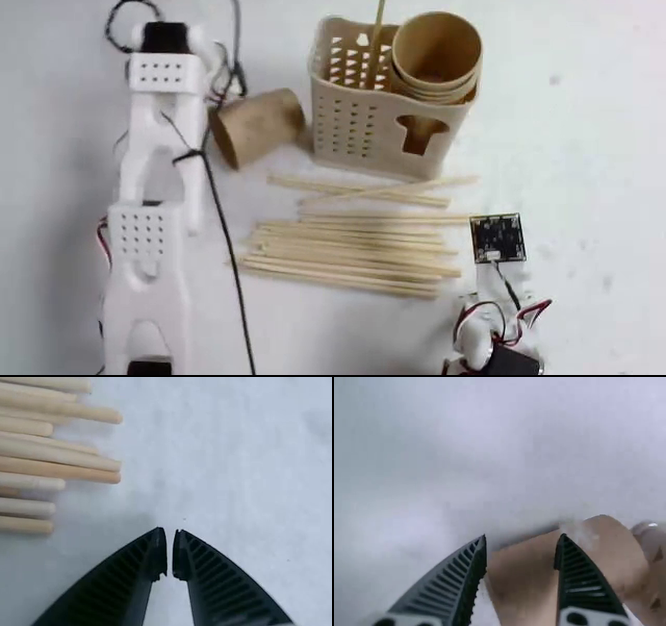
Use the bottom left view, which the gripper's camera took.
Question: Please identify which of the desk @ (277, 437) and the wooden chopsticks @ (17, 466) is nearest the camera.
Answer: the wooden chopsticks

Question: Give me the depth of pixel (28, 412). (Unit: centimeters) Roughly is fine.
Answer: 15 cm

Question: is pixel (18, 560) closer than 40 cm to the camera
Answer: yes

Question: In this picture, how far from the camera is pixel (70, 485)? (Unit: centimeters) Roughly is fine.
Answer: 16 cm

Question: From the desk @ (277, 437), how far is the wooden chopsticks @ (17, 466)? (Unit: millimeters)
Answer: 134 mm

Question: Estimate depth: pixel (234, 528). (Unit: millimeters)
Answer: 172 mm

